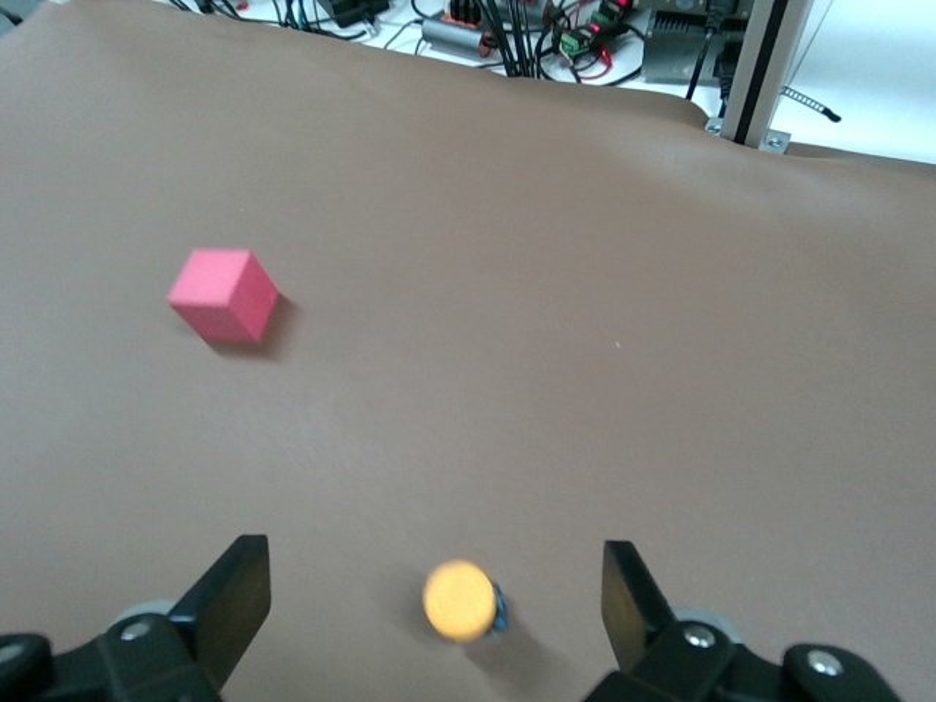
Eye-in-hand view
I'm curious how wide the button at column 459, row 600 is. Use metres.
Around 0.042 metres

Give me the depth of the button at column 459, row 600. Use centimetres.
Around 30.3 centimetres

